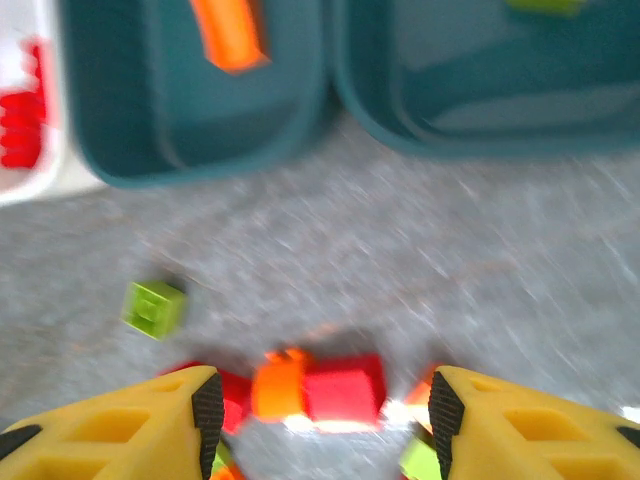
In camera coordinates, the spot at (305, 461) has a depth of 10.2 in.
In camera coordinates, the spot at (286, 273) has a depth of 10.1 in.
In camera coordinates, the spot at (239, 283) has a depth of 10.6 in.
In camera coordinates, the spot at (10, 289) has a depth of 14.1 in.
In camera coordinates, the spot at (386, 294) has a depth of 9.2 in.
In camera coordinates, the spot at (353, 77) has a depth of 6.9 in.
